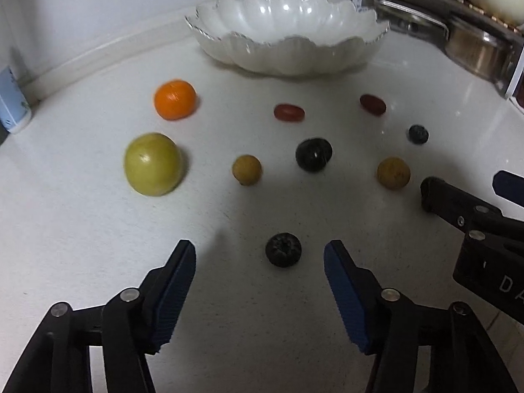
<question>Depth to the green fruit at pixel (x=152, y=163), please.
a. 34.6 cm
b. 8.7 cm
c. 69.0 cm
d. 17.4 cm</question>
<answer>d</answer>
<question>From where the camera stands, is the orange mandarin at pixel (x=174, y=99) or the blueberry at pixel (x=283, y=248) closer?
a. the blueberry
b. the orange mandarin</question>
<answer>a</answer>
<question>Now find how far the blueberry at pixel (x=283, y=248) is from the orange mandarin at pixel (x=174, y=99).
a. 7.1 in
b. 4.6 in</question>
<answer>a</answer>
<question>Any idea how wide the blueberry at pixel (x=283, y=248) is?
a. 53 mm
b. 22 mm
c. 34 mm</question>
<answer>b</answer>
